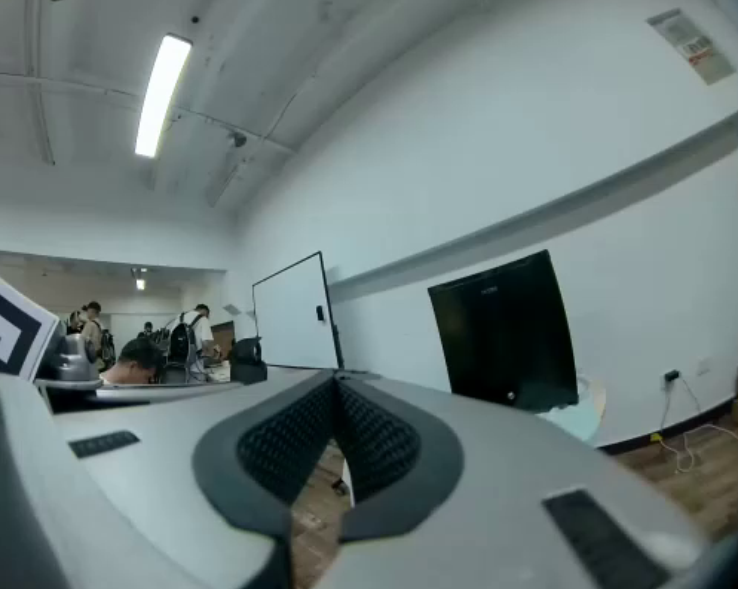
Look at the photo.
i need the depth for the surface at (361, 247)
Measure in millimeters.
That's 1583 mm.
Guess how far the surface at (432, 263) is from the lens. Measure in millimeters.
The camera is 1439 mm from the surface at (432, 263).
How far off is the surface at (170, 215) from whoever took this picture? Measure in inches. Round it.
It's about 84 in away.
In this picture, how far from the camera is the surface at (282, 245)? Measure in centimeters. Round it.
218 cm from the camera.
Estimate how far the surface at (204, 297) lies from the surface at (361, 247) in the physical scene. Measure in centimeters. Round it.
Around 425 cm, point to point.
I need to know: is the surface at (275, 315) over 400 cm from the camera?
No.
